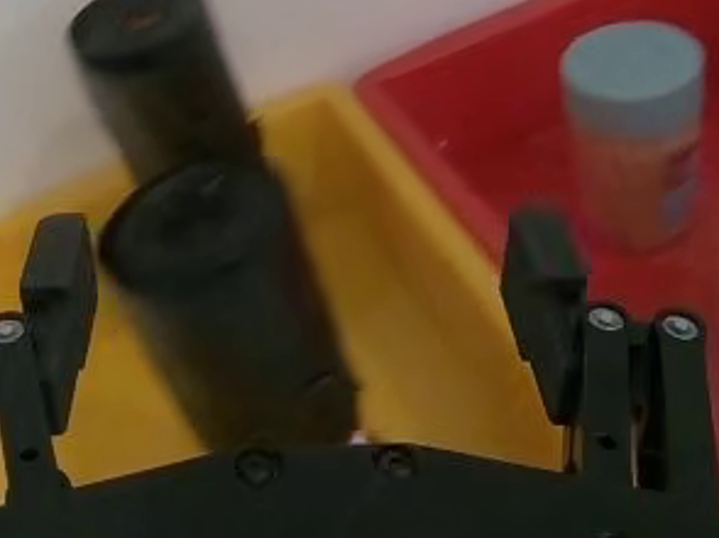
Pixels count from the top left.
Input: What would you say the width of the blue-grey-lidded jar is, in centimetres?
Output: 4.6 cm
Input: Can u tell how long the blue-grey-lidded jar is
Answer in centimetres.
Output: 9.4 cm
